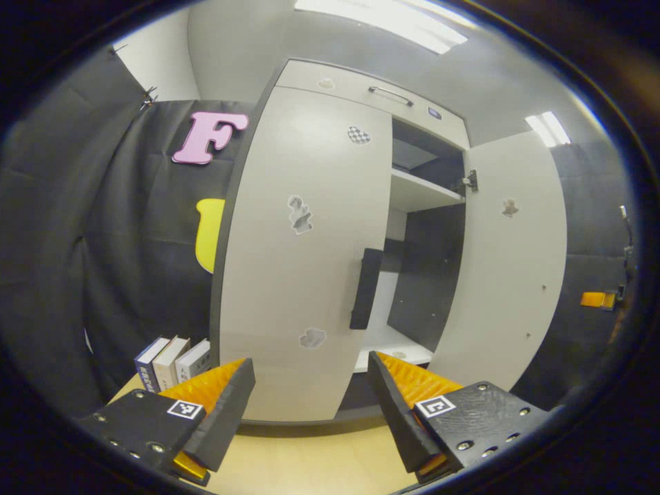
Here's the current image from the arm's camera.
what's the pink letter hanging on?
The pink letter is on the black fabric backdrop.
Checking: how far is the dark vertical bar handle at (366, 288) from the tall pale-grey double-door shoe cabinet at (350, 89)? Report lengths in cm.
Approx. 48.0 cm.
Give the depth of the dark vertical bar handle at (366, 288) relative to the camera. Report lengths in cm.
Approx. 34.2 cm.
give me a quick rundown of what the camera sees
A pale grey cabinet stands on a light wooden surface, with its right door swung open to show shelves inside. Black fabric hangs behind it, with a pink letter and a yellow shape on the left and a few books below them. Two gripper fingers with orange and black parts reach in from the bottom.
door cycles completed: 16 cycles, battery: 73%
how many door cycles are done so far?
16 cycles
